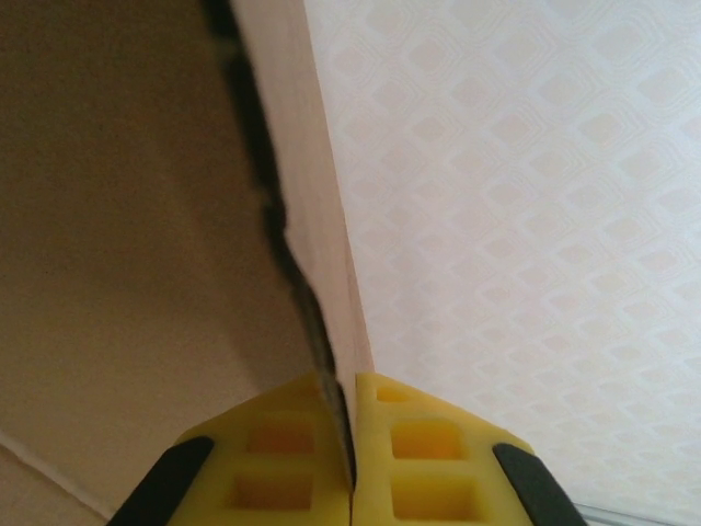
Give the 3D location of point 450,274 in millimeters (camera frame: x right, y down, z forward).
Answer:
(116, 15, 489)

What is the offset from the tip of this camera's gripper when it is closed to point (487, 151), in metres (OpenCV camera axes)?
(0.127, -0.130, 0.299)

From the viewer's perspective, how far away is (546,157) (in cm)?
37.9

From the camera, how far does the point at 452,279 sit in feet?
1.618

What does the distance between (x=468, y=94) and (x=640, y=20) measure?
0.418 ft

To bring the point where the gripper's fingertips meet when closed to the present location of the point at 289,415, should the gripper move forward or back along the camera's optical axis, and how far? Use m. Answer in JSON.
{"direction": "back", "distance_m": 0.023}

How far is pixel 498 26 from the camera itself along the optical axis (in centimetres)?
33.4

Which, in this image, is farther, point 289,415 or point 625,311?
point 625,311

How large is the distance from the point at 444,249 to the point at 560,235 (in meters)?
0.117

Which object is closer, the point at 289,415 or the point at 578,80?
the point at 289,415

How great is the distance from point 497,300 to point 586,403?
0.197 metres

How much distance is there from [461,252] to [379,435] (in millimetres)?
419

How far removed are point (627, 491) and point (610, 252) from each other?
432 mm

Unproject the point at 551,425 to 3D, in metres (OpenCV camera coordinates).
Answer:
(0.280, 0.227, 0.588)

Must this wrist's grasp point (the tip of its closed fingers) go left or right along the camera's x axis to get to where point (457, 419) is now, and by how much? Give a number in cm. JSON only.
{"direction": "right", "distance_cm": 1.7}

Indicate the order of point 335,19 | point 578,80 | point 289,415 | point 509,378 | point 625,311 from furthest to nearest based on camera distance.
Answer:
point 509,378, point 625,311, point 335,19, point 578,80, point 289,415

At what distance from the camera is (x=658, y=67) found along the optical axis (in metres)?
0.316

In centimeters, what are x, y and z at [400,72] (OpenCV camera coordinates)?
(4.6, -16.7, 37.9)

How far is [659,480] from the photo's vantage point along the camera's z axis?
58.3 centimetres

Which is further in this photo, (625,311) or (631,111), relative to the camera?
(625,311)

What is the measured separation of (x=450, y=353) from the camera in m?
0.566

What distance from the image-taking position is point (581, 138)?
361mm

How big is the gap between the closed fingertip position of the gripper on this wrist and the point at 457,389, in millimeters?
554

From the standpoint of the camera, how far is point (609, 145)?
357 millimetres

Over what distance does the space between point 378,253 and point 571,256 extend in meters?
0.204

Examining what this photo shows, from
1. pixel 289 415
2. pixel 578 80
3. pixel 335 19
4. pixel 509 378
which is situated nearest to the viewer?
pixel 289 415

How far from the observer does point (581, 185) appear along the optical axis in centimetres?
38.4
